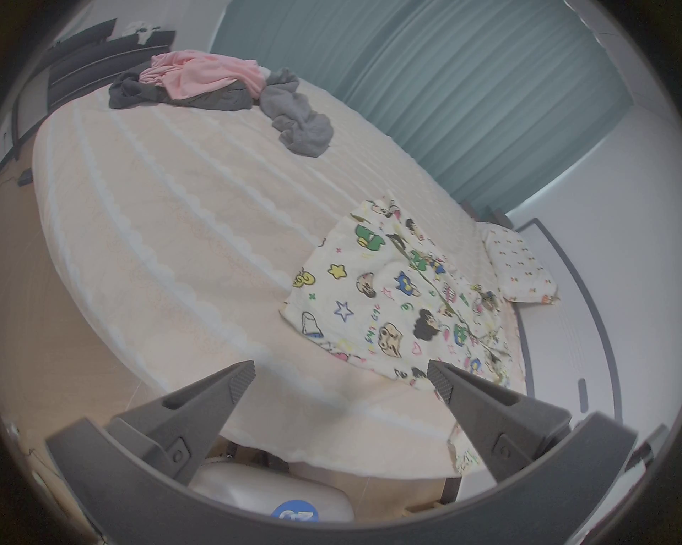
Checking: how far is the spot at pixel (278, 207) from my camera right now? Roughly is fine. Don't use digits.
twenty-four centimetres
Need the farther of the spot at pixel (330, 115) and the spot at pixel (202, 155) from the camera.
the spot at pixel (330, 115)
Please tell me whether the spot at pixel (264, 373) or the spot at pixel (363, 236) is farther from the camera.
the spot at pixel (363, 236)
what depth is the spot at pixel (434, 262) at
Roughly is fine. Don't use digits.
thirty-eight centimetres
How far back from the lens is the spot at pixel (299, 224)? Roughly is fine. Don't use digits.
twenty-four centimetres
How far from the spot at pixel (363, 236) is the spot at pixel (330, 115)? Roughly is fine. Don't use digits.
seventy centimetres
